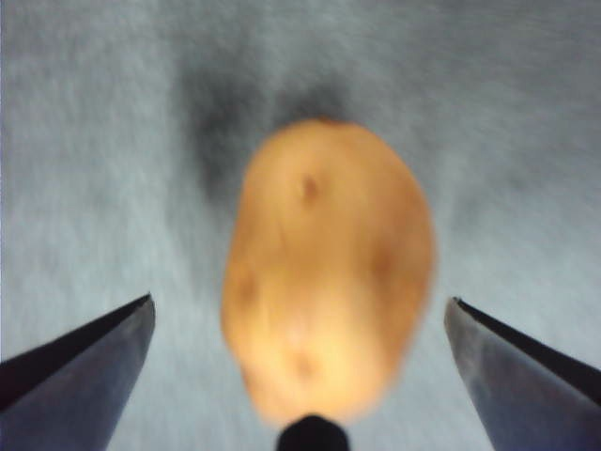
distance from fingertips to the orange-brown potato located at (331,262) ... 2.8 cm
